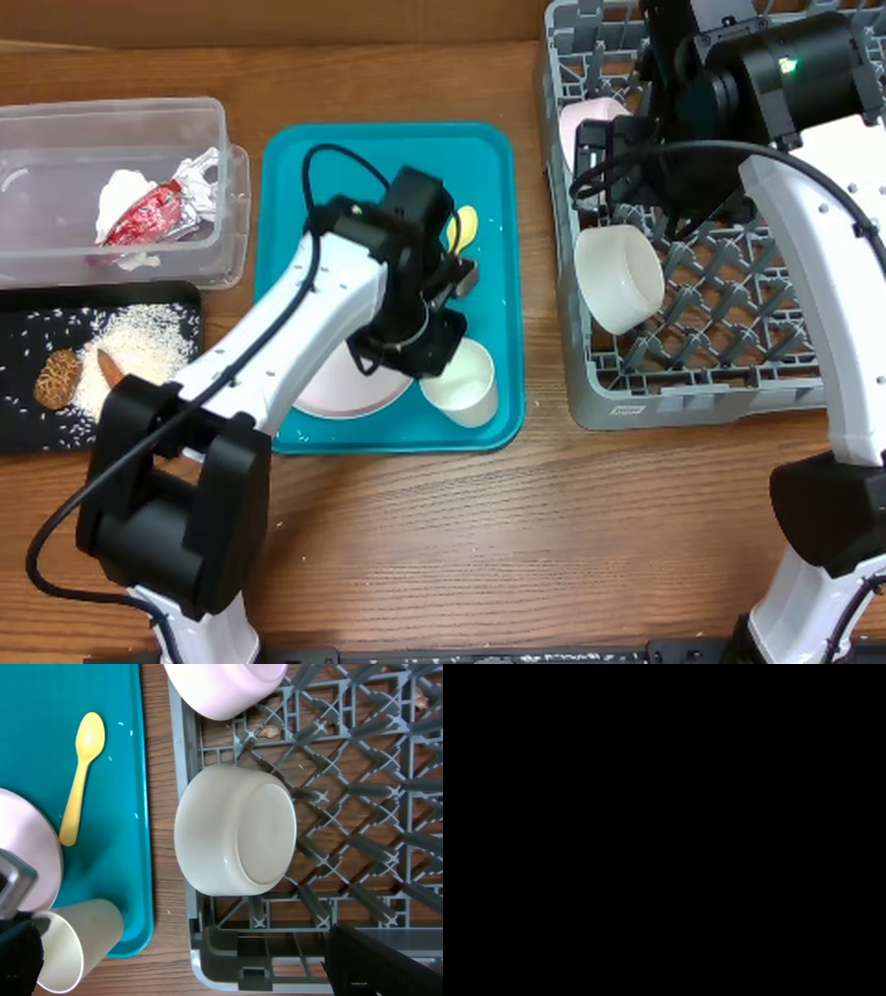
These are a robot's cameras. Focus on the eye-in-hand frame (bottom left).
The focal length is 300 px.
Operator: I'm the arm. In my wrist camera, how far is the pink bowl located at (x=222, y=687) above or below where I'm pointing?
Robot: 7.4 centimetres up
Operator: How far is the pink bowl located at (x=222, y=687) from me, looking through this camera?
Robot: 21.7 centimetres
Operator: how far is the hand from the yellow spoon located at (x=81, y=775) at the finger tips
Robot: 29.2 centimetres
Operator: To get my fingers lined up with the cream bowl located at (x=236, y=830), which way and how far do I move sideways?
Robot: 3.7 centimetres right
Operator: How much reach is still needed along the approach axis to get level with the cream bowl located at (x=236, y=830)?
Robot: 12.0 centimetres
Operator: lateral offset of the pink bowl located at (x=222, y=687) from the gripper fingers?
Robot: 2.8 centimetres right
